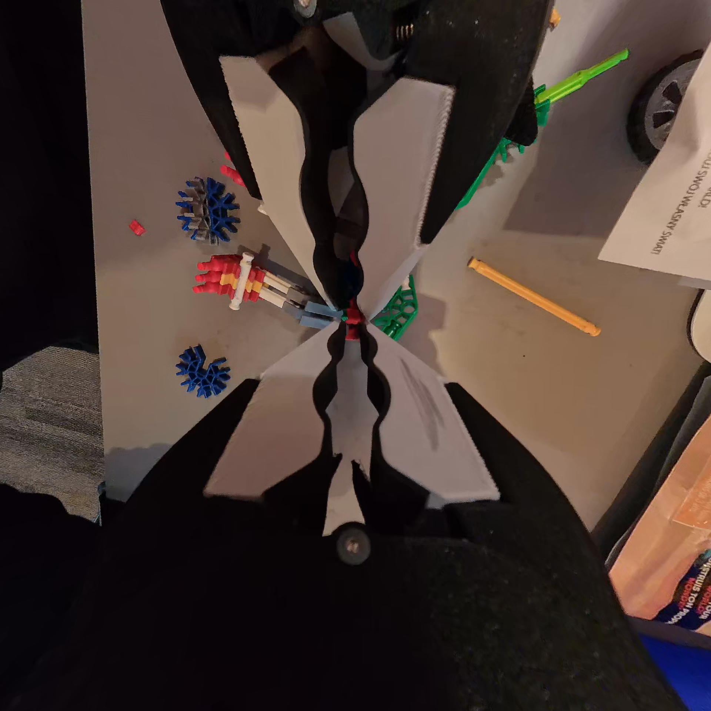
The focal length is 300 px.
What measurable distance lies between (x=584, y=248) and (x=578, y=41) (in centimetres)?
9.9

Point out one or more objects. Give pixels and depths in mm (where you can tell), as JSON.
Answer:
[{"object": "green connector", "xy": [400, 311], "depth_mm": 162}, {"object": "yellow rod", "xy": [533, 296], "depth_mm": 175}, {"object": "small red connector", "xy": [353, 331]}, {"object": "wheel", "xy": [661, 111], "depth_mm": 146}]

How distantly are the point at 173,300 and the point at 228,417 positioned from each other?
0.546 ft

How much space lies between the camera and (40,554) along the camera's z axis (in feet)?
0.674

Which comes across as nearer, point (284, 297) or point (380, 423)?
point (380, 423)

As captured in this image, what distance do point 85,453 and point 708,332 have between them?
169.1cm

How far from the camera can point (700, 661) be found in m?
0.221

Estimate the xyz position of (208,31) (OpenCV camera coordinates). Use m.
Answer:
(-0.038, -0.084, 0.077)

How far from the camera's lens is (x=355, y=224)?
0.181m

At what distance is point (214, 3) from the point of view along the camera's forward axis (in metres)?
0.072

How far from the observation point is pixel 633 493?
206 mm

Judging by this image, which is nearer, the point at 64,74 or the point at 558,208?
the point at 558,208

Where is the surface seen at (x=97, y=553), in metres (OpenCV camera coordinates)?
(-0.179, 0.138, 0.207)

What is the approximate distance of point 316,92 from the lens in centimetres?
8.6

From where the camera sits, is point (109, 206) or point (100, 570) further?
point (109, 206)

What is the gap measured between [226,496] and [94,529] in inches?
11.33

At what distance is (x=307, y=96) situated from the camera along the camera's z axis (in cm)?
8.4

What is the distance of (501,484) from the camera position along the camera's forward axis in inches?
2.59
